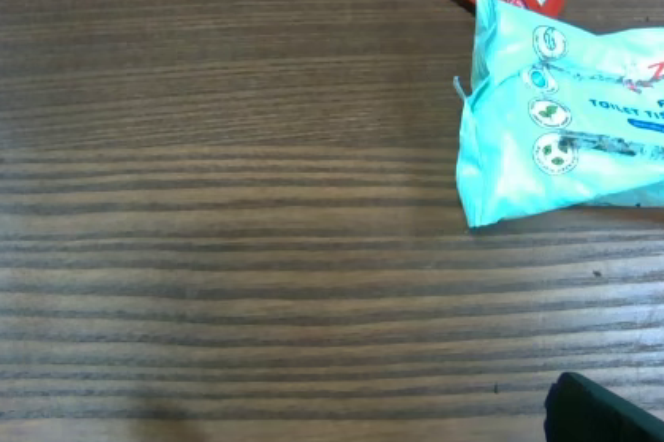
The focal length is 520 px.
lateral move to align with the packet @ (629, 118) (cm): right by 11.8
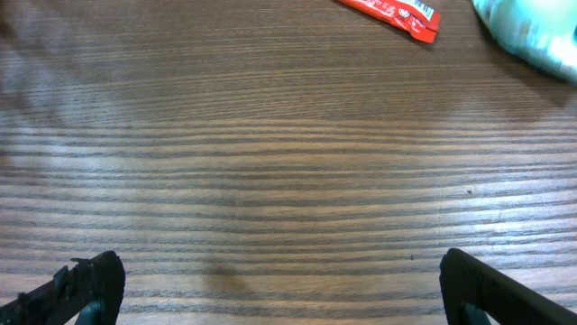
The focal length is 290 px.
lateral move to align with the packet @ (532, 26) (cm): right by 16.2
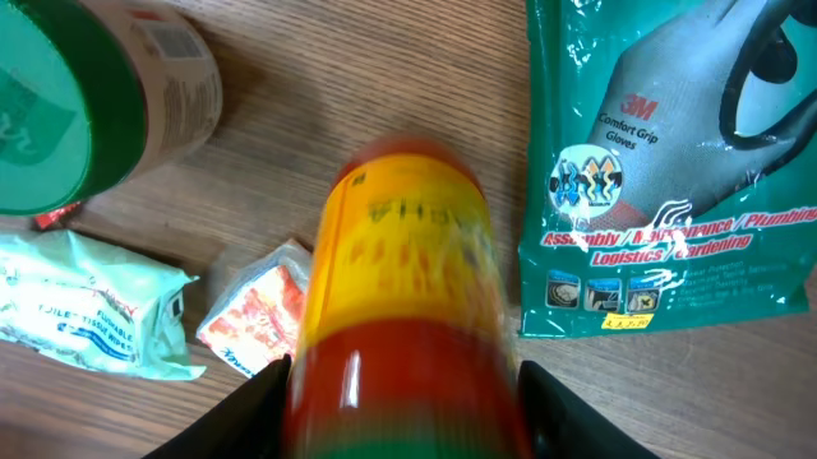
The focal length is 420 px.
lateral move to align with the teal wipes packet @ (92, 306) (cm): left by 16.3
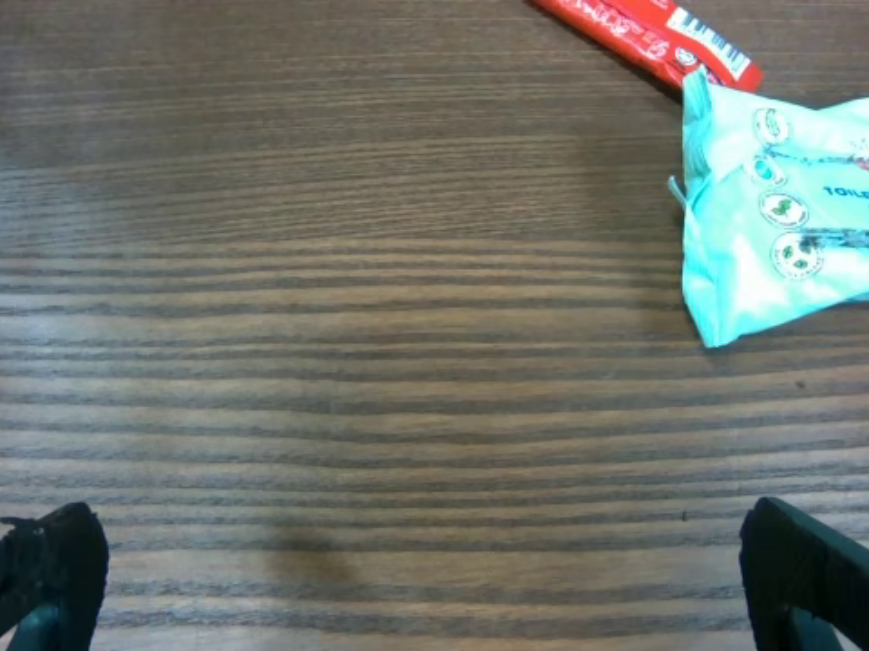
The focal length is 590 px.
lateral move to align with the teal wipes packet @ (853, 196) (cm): right by 12.5
